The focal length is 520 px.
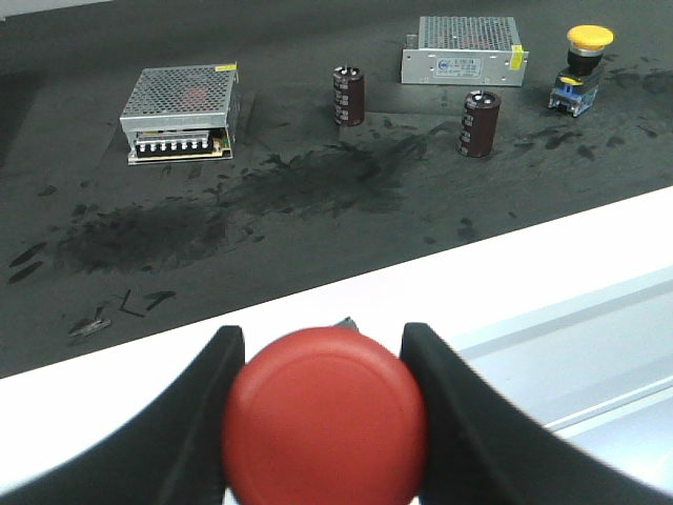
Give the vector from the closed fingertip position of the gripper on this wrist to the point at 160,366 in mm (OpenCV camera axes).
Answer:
(-96, 50, 184)

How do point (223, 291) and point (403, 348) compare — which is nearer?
point (403, 348)

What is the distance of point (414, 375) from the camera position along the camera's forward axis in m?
0.101

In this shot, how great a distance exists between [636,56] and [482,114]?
301 millimetres

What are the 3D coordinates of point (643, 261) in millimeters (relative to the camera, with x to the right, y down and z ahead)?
(204, 21, 336)

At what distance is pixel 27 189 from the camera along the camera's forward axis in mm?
465

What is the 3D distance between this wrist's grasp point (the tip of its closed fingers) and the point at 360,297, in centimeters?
20.1

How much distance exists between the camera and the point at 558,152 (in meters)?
0.467

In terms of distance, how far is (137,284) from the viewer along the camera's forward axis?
370 millimetres

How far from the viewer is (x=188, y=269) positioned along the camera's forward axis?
378 mm

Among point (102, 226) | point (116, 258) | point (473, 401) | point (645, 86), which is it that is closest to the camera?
point (473, 401)

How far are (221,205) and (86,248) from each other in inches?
4.23

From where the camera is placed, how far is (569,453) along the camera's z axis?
2.76 inches

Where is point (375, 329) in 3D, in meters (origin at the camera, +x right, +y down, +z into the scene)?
(0.030, 0.059, 0.304)

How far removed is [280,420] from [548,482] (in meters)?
0.045

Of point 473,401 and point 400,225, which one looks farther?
point 400,225

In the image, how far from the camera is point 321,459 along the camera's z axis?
0.090 meters

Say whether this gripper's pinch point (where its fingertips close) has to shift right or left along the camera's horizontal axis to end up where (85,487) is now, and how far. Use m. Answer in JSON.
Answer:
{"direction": "left", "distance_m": 0.028}

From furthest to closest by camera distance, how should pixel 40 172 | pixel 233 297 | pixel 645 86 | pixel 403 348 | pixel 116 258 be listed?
pixel 645 86 > pixel 40 172 > pixel 116 258 > pixel 233 297 > pixel 403 348

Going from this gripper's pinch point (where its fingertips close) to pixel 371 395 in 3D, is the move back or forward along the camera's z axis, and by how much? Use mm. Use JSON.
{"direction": "back", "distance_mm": 27}

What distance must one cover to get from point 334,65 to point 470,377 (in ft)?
1.909

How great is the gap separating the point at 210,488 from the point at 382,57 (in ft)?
2.023

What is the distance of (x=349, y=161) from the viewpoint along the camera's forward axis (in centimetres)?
47.3

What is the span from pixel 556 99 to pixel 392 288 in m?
0.312

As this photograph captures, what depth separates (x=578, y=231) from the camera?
357 mm

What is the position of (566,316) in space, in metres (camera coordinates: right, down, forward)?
(0.147, 0.053, 0.319)

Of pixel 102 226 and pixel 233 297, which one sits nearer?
pixel 233 297
